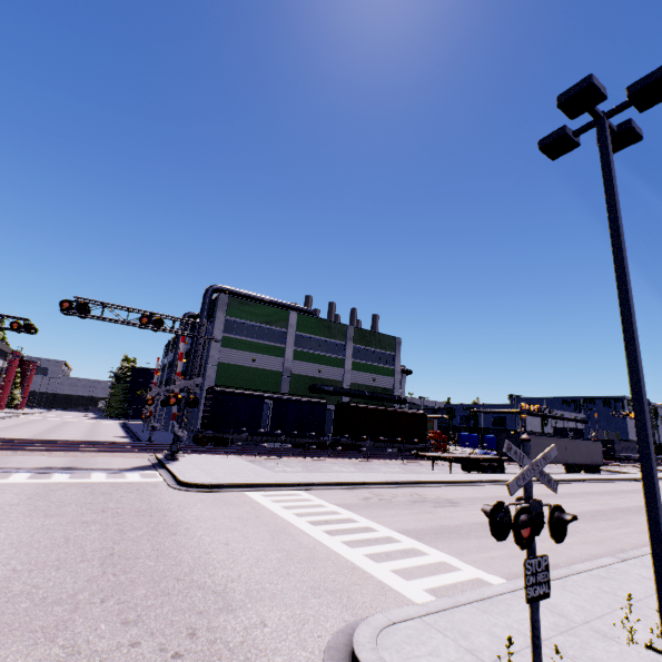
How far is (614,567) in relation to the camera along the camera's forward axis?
8.97 m

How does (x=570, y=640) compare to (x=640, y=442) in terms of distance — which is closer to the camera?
(x=570, y=640)

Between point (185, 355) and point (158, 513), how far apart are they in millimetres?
39931

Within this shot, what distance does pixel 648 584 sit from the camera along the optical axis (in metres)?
8.04

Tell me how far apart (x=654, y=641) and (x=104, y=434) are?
44.7 metres

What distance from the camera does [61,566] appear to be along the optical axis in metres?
7.13

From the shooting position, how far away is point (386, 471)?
2866 centimetres

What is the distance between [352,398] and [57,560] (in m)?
37.0

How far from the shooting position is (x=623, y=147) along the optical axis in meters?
8.45

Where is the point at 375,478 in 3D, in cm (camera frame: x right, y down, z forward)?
(258, 865, 2072)

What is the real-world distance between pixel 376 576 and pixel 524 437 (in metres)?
5.71

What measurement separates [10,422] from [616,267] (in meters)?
60.9

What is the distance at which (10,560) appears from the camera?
23.7 ft

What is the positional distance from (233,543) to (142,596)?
10.4 ft

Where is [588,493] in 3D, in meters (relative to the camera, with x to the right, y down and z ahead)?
(17.42, 11.07, 24.15)

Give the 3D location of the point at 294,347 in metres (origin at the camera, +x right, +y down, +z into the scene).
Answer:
(-4.17, 1.98, 40.35)

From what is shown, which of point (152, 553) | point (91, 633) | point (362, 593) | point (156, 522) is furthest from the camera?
point (156, 522)

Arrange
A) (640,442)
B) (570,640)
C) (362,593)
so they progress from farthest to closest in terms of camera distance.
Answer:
(362,593), (640,442), (570,640)

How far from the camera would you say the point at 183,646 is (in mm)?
5026

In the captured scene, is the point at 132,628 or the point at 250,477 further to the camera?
the point at 250,477

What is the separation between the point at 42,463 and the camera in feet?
60.0

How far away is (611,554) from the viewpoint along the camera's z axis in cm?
1095
